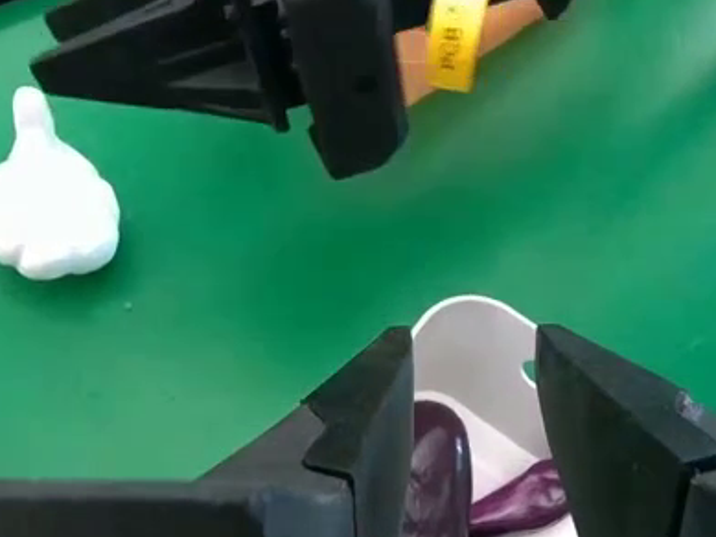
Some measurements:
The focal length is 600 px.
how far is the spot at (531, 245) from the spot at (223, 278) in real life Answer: Around 16.5 centimetres.
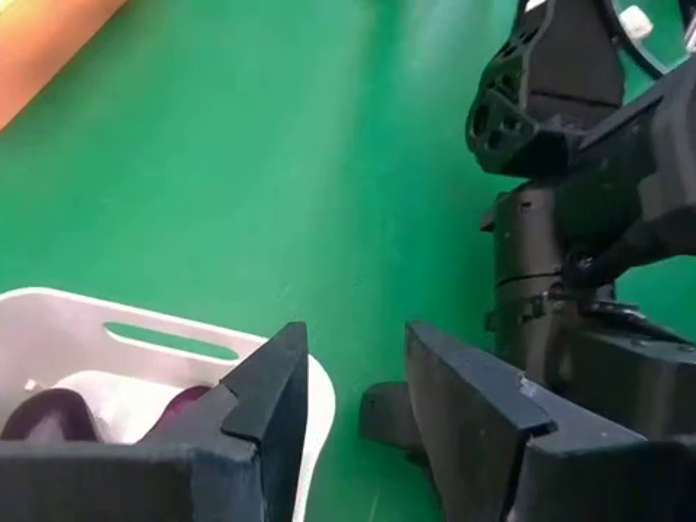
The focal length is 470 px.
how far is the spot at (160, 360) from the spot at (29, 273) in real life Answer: Around 11.1 centimetres.
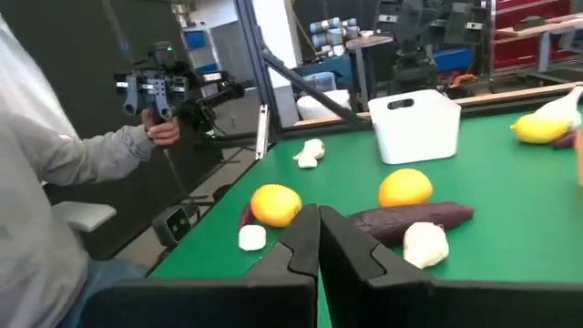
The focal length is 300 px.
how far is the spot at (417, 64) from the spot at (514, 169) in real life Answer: Around 30.8 centimetres.
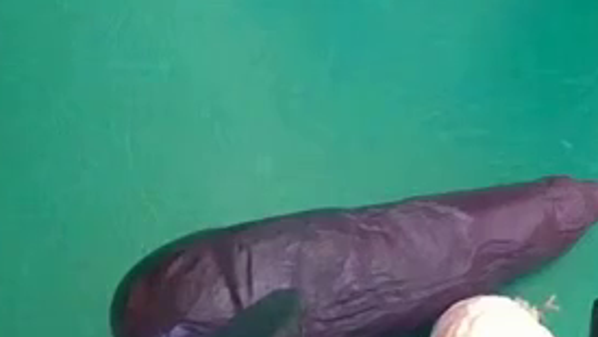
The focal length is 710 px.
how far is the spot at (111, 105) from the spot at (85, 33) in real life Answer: Around 3.2 centimetres.
